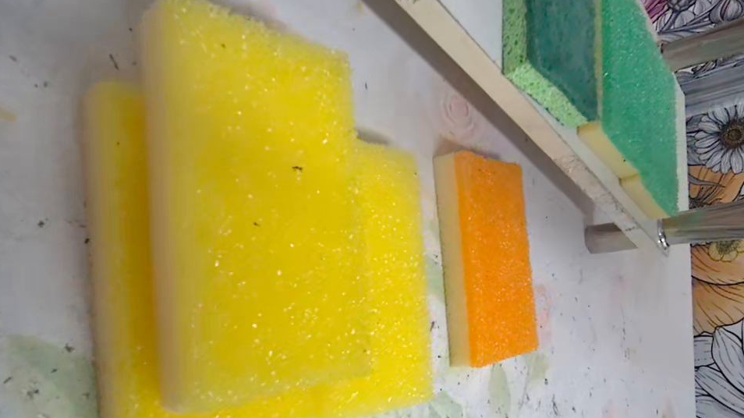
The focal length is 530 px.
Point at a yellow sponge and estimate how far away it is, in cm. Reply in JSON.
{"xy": [259, 270], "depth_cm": 16.4}
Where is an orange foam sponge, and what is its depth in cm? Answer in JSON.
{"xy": [482, 204], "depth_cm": 31.1}
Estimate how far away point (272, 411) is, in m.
0.189
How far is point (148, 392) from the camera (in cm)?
15.6
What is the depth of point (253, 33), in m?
0.171
